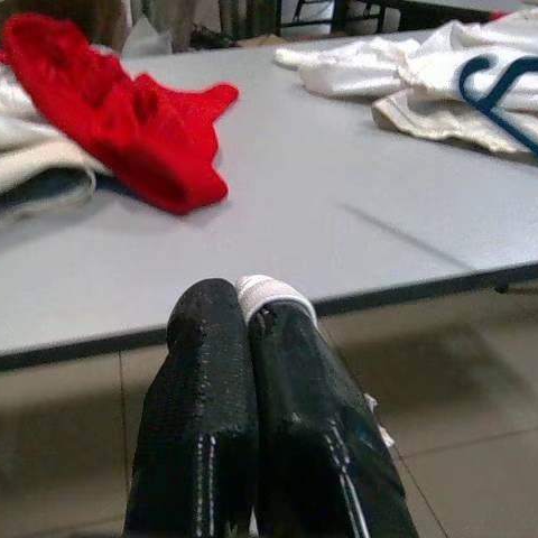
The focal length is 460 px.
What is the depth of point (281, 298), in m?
0.08
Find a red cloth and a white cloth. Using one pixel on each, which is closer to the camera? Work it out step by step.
Red cloth: pixel (150, 131), depth ≈ 36.6 cm
White cloth: pixel (411, 73), depth ≈ 47.6 cm
Comparison: 36.6 < 47.6
Answer: red cloth
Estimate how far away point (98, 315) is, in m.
0.26
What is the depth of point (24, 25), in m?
0.44
